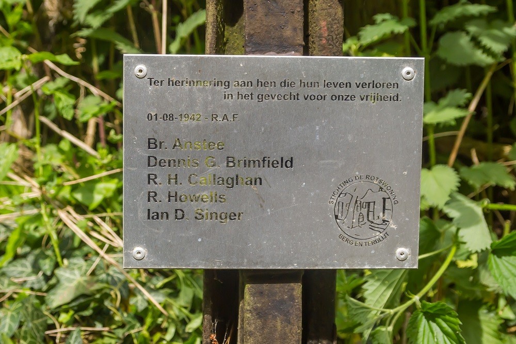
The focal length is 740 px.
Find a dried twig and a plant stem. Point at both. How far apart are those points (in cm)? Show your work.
Dried twig: pixel (106, 256), depth ≈ 82.2 cm
Plant stem: pixel (469, 115), depth ≈ 87.1 cm
Offset across the image ≈ 44.8 cm
Depth offset = 87.1 − 82.2 = 4.9 cm
Total distance = √(offset across the image² + depth offset²) = √(44.8² + 4.9²) = 45.1 cm
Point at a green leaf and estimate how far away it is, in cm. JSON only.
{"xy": [111, 38], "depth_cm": 85.5}
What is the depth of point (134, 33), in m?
0.932
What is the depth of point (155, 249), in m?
0.587
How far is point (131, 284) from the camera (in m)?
0.850
